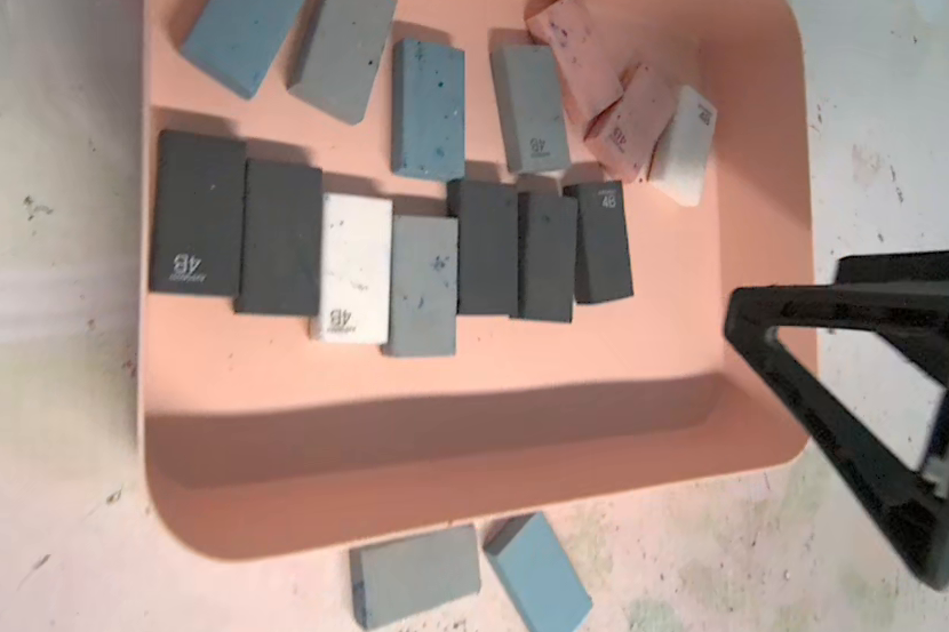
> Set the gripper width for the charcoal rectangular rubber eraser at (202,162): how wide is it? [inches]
1.0in
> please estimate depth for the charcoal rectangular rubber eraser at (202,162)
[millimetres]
224mm
